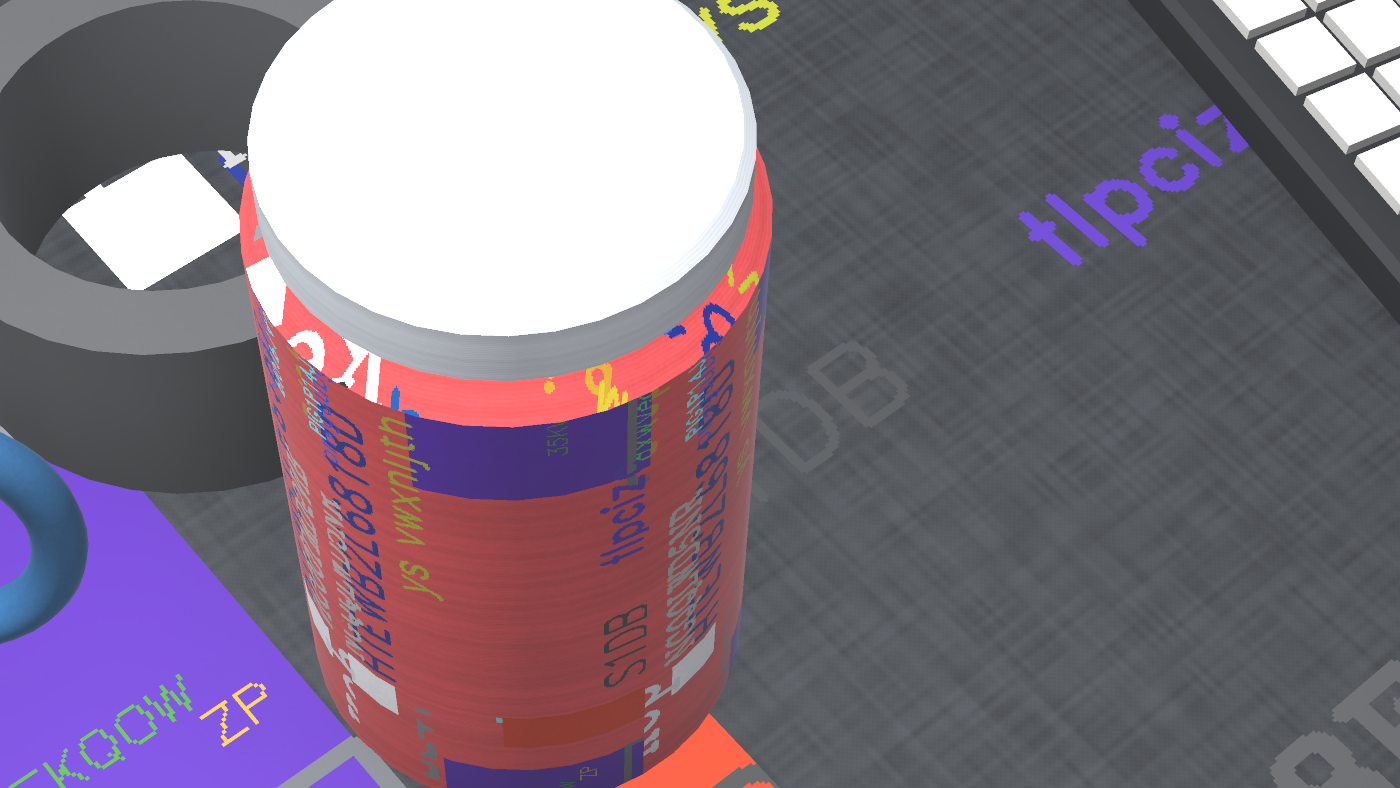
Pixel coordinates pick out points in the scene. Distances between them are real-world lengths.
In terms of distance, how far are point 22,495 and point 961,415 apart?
19.9 centimetres

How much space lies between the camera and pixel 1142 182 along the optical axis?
1.904ft

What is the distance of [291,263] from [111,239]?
0.199m

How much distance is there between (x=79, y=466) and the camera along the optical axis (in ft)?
1.720

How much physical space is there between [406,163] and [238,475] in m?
0.159

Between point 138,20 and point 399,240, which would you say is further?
point 138,20

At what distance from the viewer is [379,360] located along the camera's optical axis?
38.0cm

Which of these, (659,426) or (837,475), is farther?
(837,475)

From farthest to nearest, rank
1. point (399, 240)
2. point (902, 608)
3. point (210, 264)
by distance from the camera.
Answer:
point (210, 264)
point (902, 608)
point (399, 240)

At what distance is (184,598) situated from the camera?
0.512 meters

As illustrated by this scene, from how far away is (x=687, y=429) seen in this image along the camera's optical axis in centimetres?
40.0

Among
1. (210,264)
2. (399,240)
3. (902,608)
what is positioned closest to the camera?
(399,240)

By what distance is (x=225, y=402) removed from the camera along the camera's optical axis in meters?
0.502

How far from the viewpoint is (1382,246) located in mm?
554

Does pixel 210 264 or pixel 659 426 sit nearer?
pixel 659 426

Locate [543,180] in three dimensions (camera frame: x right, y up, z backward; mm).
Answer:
(-23, 31, -380)

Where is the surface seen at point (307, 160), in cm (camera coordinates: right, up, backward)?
(-5.8, 3.4, -38.1)

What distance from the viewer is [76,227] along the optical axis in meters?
0.564

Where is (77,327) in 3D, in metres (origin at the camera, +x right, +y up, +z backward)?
(-0.118, 0.013, -0.490)

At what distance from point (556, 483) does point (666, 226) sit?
0.045 m

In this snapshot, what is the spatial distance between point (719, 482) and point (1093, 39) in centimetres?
22.3

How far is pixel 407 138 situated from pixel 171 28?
179mm

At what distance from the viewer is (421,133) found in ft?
1.263
